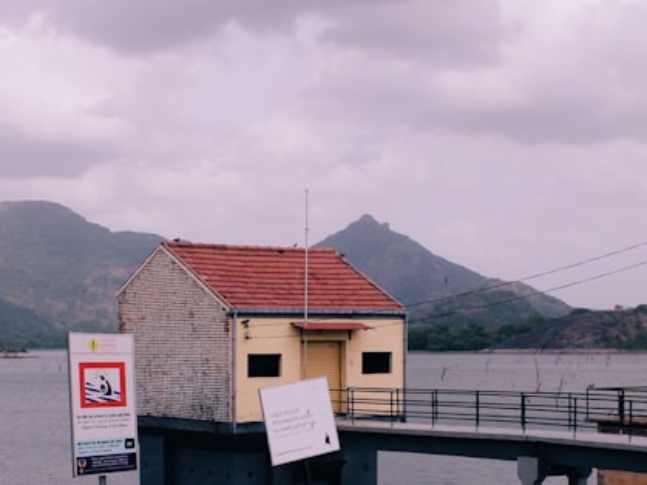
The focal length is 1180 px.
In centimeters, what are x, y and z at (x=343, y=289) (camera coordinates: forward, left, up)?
(3527, -58, -144)

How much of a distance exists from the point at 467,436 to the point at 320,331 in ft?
18.0

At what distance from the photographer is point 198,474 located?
3301 centimetres

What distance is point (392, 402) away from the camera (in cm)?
3406

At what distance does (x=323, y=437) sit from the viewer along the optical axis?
80.6 ft

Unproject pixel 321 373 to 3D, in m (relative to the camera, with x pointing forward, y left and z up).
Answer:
(34.04, 0.05, -3.80)

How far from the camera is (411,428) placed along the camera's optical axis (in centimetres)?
3202

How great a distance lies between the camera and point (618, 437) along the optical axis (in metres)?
29.2

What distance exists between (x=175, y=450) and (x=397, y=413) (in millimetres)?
6549

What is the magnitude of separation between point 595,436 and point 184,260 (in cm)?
1199

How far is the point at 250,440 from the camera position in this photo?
104 ft

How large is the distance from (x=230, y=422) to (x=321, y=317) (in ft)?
14.3

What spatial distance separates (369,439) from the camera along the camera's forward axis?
33287mm

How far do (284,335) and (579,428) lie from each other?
871 centimetres

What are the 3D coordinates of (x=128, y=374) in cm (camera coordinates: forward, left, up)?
(1838, 306, -209)

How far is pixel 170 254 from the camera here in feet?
109

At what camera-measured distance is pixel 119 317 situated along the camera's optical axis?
3525cm

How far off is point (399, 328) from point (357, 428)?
13.0ft
